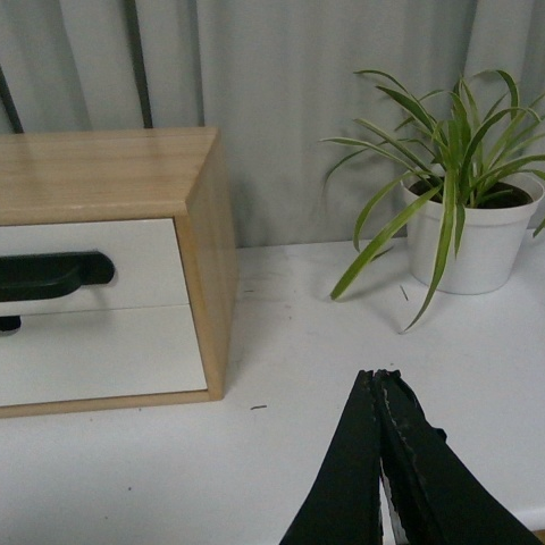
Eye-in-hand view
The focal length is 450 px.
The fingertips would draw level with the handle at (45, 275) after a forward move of 20.7 cm.
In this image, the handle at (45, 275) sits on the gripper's left.
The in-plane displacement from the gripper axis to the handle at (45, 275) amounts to 20.6 cm to the left and 9.2 cm down.
